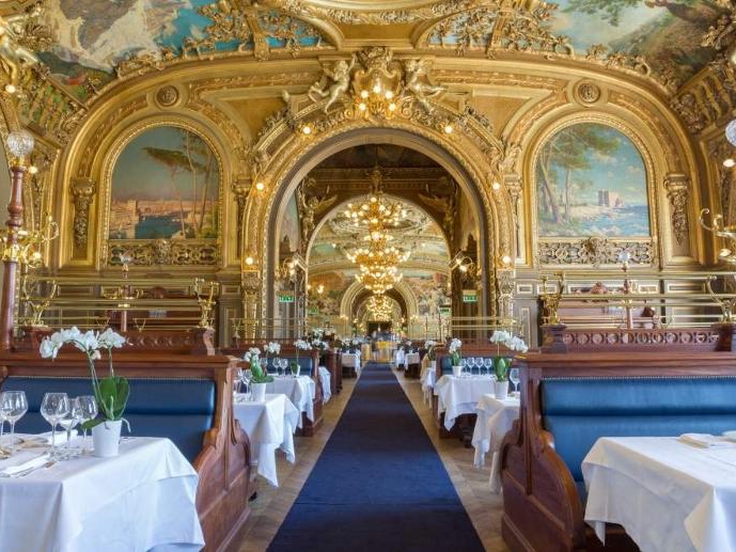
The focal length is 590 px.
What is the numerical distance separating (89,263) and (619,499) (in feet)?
42.6

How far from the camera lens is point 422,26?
12.2 metres

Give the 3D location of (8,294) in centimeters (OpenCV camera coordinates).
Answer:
(-282, 14, 469)

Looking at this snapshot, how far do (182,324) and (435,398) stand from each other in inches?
258

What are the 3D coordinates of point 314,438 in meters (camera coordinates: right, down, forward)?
(-0.74, 2.27, 8.28)

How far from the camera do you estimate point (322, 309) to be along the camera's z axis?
3904cm

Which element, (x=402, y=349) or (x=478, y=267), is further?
(x=402, y=349)

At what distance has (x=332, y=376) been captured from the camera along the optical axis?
14.4 meters

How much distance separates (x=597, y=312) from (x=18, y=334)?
11.3 metres

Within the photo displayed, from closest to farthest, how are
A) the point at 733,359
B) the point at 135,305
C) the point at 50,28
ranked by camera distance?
1. the point at 733,359
2. the point at 135,305
3. the point at 50,28

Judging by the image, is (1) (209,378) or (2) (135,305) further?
(2) (135,305)

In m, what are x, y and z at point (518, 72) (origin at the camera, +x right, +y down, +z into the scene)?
(3.46, -4.69, 13.58)

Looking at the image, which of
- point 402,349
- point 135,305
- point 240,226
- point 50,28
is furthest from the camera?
point 402,349

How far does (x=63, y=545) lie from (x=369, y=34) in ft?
40.3

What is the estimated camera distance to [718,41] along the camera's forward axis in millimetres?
11083

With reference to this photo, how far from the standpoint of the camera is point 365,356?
3919 cm

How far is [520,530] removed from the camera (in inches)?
149

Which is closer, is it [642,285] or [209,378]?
[209,378]

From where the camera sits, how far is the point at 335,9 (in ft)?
38.1

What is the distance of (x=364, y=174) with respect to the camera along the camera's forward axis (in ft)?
67.5

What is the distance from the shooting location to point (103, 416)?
2967 mm

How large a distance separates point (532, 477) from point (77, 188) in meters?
12.7

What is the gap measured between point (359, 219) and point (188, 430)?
1865cm
